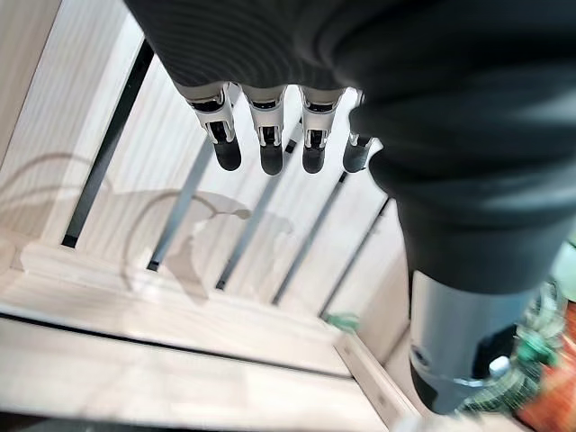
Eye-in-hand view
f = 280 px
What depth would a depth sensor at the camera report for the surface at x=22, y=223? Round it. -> 0.23 m.
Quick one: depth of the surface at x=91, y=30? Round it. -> 0.21 m.
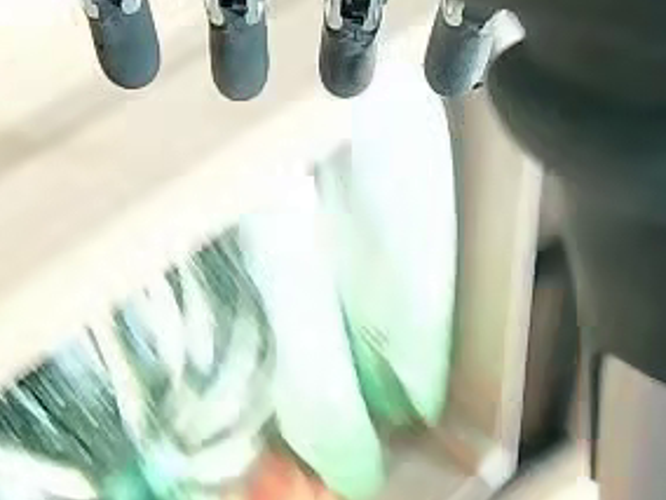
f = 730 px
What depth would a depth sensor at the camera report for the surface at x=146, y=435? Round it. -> 0.25 m.
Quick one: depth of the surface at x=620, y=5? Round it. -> 0.05 m.
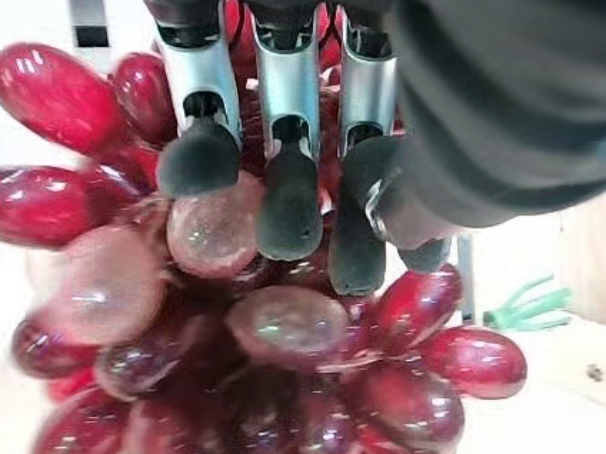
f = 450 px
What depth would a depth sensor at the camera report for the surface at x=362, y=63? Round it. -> 0.11 m.
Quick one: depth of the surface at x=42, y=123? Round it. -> 0.11 m.
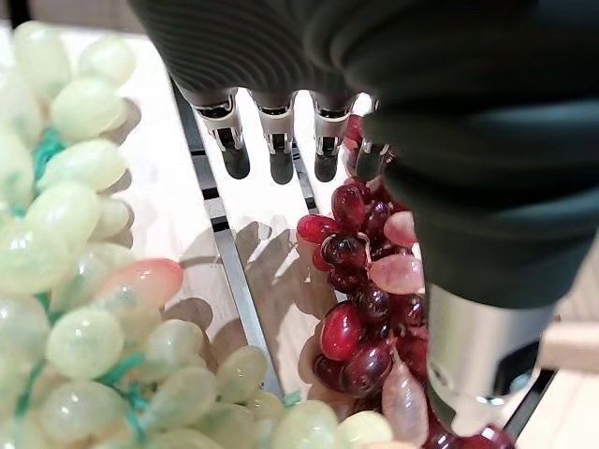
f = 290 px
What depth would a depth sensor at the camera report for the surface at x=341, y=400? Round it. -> 0.18 m.
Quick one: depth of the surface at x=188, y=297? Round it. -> 0.15 m.
